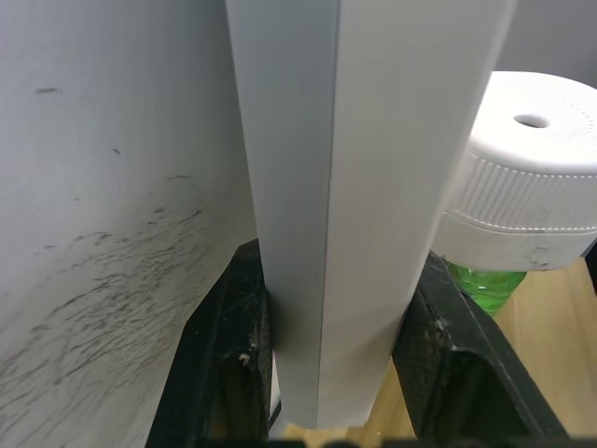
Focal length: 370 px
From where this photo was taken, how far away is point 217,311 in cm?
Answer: 6.4 centimeters
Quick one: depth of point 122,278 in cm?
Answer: 9.2 centimeters
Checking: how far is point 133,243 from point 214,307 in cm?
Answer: 3.7 centimeters
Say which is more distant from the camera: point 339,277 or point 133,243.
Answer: Point 133,243
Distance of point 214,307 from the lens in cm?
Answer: 6.5 centimeters
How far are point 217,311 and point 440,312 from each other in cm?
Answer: 3.8 centimeters
